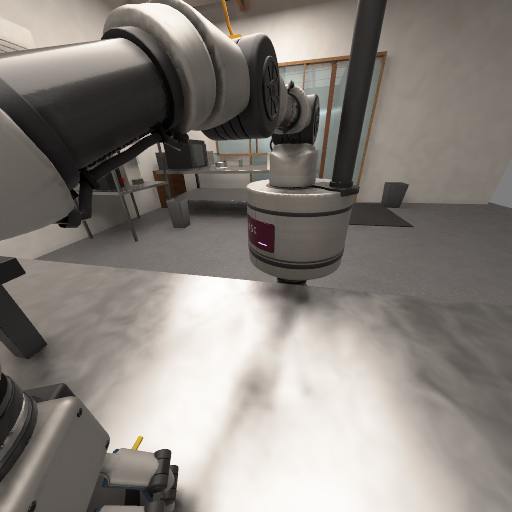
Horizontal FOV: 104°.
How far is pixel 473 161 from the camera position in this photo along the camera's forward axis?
13.664 feet

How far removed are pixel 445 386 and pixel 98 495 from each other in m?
0.41

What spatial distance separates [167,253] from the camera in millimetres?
2663

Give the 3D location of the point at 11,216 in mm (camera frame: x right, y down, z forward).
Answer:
(-91, -15, 73)

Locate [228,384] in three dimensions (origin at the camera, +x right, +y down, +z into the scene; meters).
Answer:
(-0.039, 0.184, 0.281)

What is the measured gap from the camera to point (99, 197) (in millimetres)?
3420

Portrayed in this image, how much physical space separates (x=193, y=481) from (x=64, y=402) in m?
0.18

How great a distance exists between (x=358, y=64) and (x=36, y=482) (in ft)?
2.18

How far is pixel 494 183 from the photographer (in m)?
4.27

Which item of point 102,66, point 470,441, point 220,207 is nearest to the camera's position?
point 102,66

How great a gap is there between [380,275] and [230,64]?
236.6 cm

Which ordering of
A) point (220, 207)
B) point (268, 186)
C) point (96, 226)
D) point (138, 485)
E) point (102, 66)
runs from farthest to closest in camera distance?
point (220, 207) → point (96, 226) → point (268, 186) → point (138, 485) → point (102, 66)

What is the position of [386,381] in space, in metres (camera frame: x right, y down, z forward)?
(0.185, 0.178, 0.279)

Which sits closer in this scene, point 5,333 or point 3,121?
point 3,121

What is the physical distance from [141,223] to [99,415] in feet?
13.83

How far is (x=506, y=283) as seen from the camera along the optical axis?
6.269 ft

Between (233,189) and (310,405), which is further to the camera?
(233,189)

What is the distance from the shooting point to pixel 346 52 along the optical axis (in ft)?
12.41

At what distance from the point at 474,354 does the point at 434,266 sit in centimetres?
252.4

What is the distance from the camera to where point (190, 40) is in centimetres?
13.4

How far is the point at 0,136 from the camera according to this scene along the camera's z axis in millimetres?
65

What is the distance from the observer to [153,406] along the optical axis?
259 millimetres

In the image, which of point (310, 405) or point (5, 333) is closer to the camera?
point (310, 405)
